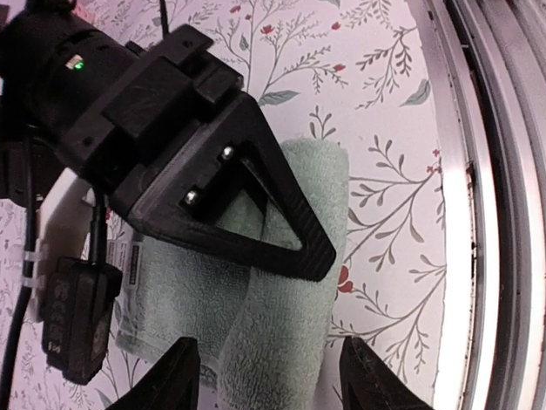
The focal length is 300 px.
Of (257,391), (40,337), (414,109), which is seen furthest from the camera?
(40,337)

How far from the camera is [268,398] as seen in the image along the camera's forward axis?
0.11 metres

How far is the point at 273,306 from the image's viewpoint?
0.12 m

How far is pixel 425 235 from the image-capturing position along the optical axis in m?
0.14

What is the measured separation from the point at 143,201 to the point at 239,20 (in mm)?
214

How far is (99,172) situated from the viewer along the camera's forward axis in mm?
81

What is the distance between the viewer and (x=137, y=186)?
0.09 m

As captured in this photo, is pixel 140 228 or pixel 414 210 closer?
pixel 140 228

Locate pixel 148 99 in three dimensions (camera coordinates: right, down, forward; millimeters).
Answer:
(-37, -31, 80)

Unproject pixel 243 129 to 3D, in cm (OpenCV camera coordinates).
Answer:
(-1.1, -2.8, 10.7)

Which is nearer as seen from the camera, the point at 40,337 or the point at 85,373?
the point at 85,373

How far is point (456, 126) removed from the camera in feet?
0.47

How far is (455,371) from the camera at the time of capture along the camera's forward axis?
4.38 inches

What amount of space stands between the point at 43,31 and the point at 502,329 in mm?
276

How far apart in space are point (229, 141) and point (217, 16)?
0.21 m

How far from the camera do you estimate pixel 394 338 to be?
126 mm

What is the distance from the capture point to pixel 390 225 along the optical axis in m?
0.14

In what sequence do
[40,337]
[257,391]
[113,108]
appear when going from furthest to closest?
1. [40,337]
2. [257,391]
3. [113,108]

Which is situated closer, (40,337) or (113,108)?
(113,108)

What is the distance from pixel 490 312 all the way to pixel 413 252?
0.199 feet

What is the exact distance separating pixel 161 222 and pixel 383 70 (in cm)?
16.0

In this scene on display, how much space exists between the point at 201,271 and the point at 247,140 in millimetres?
81

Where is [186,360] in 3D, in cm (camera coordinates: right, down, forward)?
(-2.8, 5.1, 8.5)
